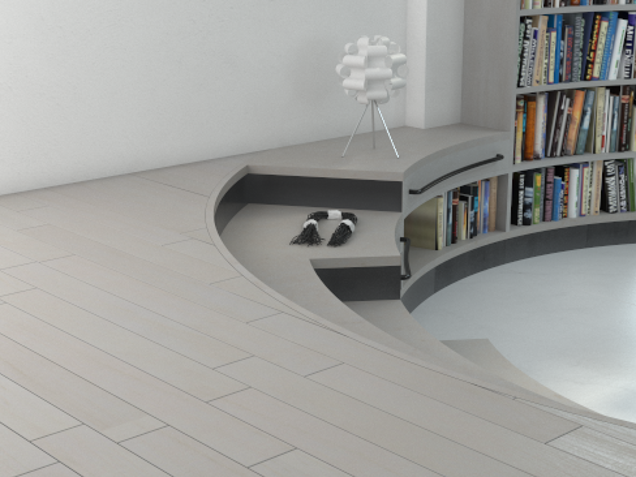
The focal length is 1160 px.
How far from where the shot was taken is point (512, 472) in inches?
88.6

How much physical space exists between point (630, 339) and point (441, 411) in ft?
8.54

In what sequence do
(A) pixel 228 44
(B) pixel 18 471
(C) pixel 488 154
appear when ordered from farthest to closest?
(C) pixel 488 154 > (A) pixel 228 44 > (B) pixel 18 471

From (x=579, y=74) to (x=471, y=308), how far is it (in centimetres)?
150

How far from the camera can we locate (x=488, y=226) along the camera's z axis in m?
5.96

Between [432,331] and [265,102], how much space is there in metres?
1.31

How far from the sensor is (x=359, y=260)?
4.31 m

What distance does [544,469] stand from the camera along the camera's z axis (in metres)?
2.26

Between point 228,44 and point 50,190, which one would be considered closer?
point 50,190

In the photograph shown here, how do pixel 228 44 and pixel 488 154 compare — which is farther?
pixel 488 154

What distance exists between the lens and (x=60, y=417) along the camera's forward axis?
252 cm

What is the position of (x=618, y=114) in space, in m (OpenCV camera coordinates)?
(1.60, -0.66, 6.19)

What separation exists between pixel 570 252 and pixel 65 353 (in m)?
3.86

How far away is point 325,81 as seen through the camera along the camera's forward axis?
219 inches

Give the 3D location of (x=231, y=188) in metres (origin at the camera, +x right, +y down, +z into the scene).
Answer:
(-0.36, -0.21, 4.84)

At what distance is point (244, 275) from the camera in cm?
352

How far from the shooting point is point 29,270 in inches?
141

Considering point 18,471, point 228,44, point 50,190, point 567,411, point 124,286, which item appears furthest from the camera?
point 228,44

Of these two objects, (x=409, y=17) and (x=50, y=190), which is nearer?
(x=50, y=190)

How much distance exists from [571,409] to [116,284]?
1.49 meters

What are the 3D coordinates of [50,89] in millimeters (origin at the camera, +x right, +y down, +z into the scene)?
(-1055, -585, 4615)

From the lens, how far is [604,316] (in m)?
5.20

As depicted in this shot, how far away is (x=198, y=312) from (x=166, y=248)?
665 millimetres
